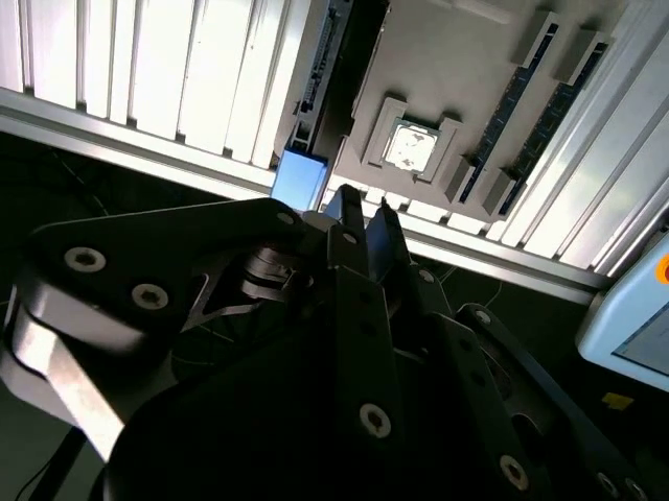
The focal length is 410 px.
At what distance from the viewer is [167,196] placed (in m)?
1.270

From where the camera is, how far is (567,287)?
0.413 m

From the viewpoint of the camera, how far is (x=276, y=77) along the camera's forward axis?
0.315m

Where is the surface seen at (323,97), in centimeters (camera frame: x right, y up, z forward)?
(-0.4, 6.3, 17.3)

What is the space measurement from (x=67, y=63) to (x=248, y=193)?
0.166m

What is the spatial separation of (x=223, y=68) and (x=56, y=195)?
1.228 metres

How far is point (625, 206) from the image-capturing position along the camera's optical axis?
1.201 feet

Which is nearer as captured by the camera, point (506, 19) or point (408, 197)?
point (506, 19)

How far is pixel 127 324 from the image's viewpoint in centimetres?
6.7

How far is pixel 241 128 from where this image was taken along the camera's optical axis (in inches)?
13.22

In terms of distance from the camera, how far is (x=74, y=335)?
7.0 cm

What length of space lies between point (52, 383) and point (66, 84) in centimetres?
32.7

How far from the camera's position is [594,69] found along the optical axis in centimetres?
27.9

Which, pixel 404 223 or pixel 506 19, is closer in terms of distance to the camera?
pixel 506 19

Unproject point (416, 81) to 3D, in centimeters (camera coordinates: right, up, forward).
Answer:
(6.2, 12.5, 30.8)

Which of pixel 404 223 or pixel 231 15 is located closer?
pixel 231 15

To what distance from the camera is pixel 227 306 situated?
11.1 cm

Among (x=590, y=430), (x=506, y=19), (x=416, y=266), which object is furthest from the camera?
(x=506, y=19)

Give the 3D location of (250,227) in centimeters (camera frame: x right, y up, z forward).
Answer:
(-2.0, 0.5, 10.2)

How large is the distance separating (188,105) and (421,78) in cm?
18.2

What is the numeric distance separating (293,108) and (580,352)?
14.46 inches

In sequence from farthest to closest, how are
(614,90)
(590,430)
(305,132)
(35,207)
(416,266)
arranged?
(35,207) > (614,90) > (305,132) > (416,266) > (590,430)

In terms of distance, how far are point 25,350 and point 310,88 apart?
0.138 m
